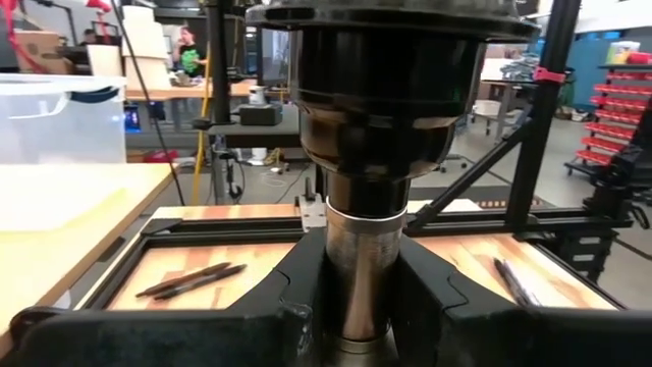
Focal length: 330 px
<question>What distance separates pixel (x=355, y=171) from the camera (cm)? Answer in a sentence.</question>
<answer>Relative to the camera, pixel (x=355, y=171) sits at a depth of 6.9 cm.</answer>
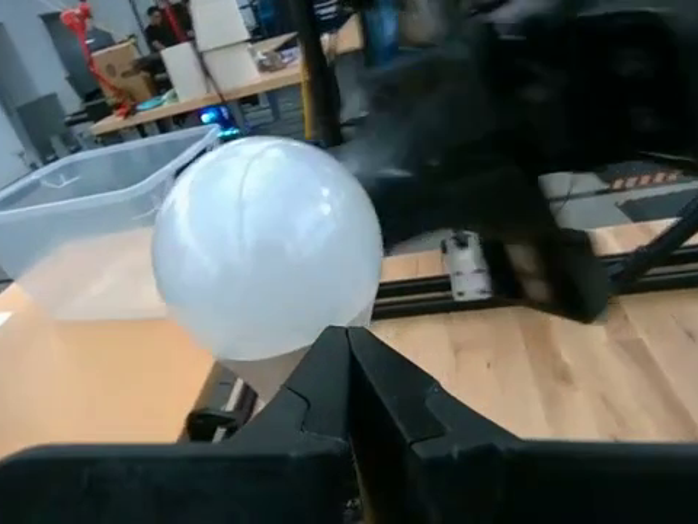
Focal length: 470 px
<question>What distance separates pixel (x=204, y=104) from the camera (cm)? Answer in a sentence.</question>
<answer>Relative to the camera, pixel (x=204, y=104) sits at a depth of 229.9 cm.</answer>
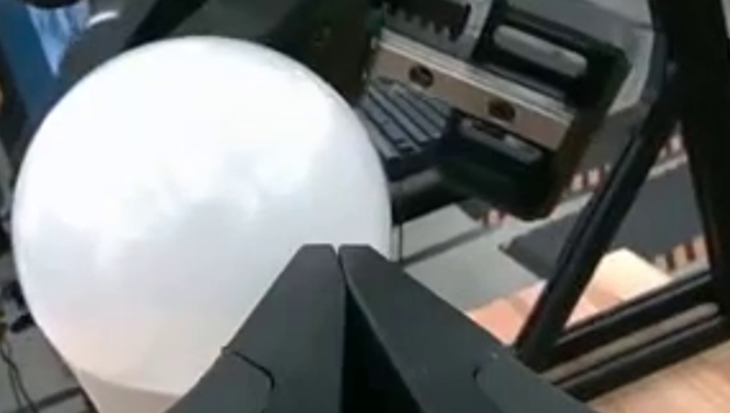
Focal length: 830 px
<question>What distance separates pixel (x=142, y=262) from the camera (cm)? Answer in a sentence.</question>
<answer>Relative to the camera, pixel (x=142, y=262) sits at a depth of 10.9 cm.</answer>
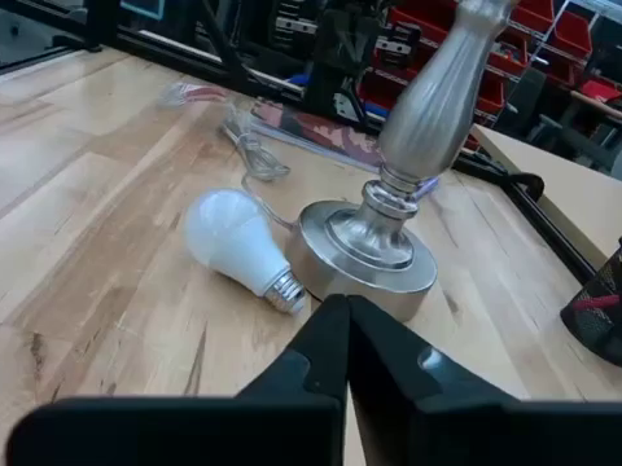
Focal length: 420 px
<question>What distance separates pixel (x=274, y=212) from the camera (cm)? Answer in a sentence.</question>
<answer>Relative to the camera, pixel (x=274, y=212) sits at a depth of 40.6 cm.</answer>
